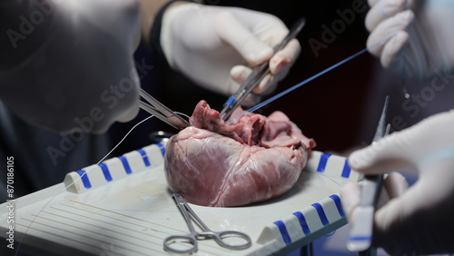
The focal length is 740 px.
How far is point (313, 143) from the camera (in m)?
0.750
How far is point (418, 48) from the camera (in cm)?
51.3
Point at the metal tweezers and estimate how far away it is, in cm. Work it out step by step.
Location: (257, 74)
Edge pixels: (222, 116), (304, 18)
Size in pixels = √((304 − 222)² + (116 − 18)²) = 128 px
Actual size ≈ 12.5 cm
Distance = focal length × actual size ÷ size in pixels = 740 × 12.5 ÷ 128 = 72.3 cm
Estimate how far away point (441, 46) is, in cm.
49.0
